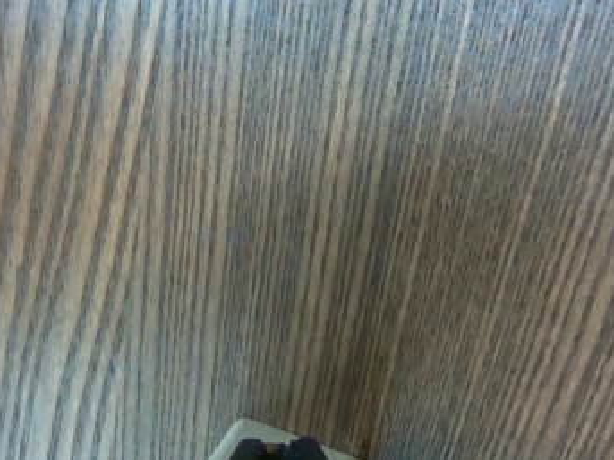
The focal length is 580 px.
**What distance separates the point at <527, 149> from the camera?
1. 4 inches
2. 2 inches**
1

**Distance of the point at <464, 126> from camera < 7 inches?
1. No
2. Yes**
2

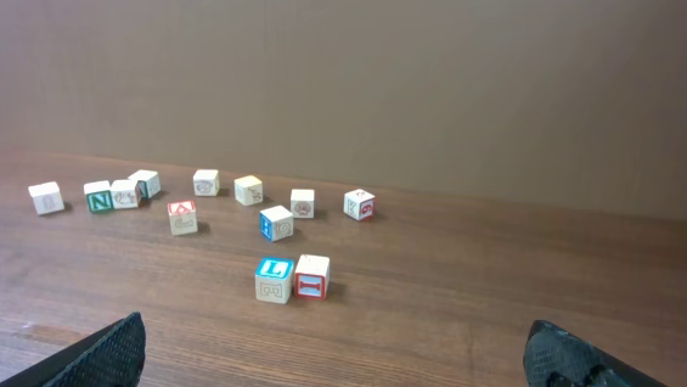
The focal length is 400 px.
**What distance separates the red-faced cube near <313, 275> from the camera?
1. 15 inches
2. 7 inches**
1

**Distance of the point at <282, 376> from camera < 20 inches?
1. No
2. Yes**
2

